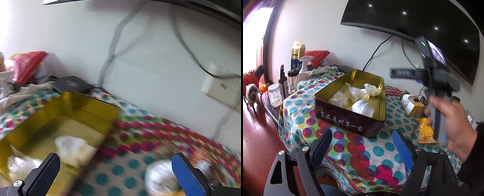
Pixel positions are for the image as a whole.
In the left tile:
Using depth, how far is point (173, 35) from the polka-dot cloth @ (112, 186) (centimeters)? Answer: 35.7 centimeters
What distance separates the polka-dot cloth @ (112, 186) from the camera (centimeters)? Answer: 19.1 centimeters
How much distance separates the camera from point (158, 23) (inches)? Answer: 11.9 inches
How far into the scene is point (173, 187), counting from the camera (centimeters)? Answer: 15.3 centimeters
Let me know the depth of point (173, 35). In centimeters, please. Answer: 29.6 centimeters
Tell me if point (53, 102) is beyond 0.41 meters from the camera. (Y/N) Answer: N
